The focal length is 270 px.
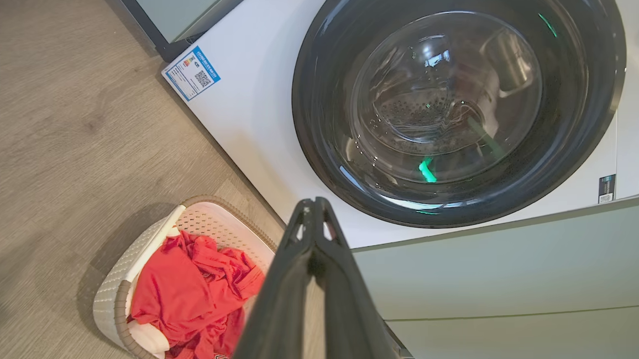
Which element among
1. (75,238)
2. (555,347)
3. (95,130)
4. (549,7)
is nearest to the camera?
(549,7)

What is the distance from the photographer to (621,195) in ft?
1.519

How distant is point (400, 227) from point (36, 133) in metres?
0.688

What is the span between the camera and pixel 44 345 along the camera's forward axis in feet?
1.081

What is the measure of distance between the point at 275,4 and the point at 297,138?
0.238m

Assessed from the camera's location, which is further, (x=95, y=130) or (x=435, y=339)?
(x=435, y=339)

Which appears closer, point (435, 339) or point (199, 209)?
point (199, 209)

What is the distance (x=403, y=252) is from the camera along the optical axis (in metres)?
0.725

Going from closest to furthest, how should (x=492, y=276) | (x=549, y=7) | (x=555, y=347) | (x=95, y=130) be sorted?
1. (x=549, y=7)
2. (x=95, y=130)
3. (x=492, y=276)
4. (x=555, y=347)

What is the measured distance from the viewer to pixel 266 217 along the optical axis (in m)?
0.735

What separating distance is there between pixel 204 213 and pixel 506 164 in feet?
1.746

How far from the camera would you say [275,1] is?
40.2cm

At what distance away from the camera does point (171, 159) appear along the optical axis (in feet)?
1.810

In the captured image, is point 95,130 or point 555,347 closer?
point 95,130

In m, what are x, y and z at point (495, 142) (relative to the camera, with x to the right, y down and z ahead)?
(0.308, -0.064, 0.466)

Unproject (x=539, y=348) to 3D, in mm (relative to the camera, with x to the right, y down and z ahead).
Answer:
(756, 582, 902)

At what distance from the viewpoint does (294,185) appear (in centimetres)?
64.8

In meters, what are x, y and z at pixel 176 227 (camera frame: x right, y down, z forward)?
(-0.245, 0.083, 0.463)

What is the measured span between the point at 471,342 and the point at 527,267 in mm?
511

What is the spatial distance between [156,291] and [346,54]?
0.462 metres

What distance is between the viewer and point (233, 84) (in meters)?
0.517

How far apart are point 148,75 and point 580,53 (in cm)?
73.3

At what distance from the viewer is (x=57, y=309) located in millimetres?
350
